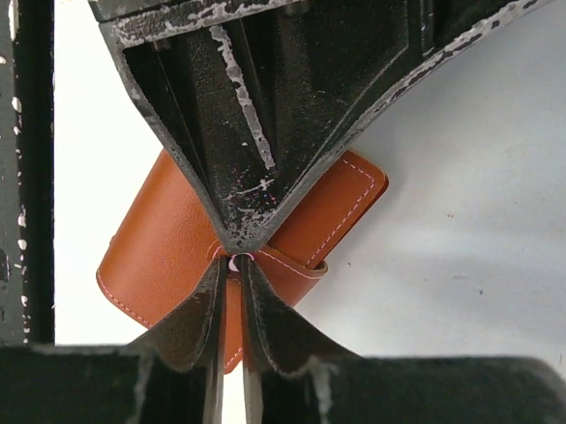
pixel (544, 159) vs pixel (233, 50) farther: pixel (544, 159)
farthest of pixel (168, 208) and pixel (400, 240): pixel (400, 240)
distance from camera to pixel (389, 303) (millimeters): 181
